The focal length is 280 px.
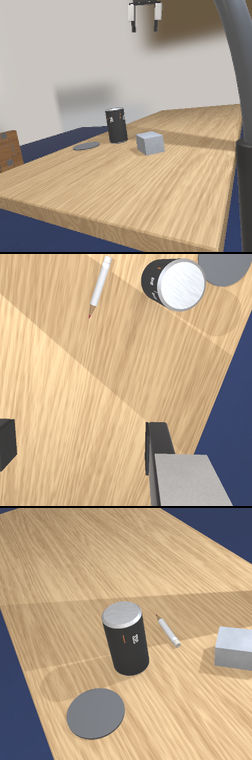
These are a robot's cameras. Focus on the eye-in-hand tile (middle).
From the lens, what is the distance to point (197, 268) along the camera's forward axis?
0.352 meters

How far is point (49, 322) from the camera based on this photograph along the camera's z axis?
0.472 meters

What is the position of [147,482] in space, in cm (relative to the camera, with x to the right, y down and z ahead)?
(5.0, 23.4, 63.9)

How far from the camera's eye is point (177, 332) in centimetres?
51.0

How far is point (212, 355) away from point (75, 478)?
1.270 ft

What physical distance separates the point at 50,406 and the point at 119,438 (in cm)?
15.7

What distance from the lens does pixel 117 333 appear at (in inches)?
19.51

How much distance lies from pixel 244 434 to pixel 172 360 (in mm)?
1223

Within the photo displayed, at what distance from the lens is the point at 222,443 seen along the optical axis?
1.557 m

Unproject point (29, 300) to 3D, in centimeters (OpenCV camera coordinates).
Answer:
(-15.6, -12.9, 45.5)

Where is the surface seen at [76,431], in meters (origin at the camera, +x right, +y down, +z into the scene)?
(-0.100, 0.104, 0.562)

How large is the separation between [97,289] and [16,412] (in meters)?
0.272

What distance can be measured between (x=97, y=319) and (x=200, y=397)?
0.261 metres

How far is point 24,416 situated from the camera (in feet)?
1.751

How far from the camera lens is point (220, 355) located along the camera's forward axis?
54.0cm

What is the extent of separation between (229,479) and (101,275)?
158.8 centimetres

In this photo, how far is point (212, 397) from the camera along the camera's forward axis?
0.574 meters

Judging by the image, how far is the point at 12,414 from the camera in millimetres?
529
